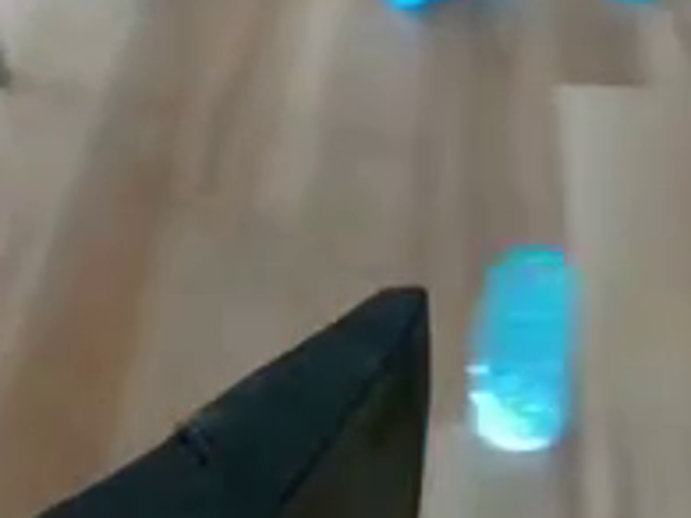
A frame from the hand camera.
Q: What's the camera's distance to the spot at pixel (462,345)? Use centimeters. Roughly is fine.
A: roughly 35 cm
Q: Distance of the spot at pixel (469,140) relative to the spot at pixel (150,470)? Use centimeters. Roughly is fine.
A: roughly 34 cm
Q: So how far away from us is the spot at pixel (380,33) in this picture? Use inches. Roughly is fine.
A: roughly 17 in
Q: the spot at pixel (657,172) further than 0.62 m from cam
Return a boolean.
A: false
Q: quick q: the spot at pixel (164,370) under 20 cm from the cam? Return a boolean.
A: false
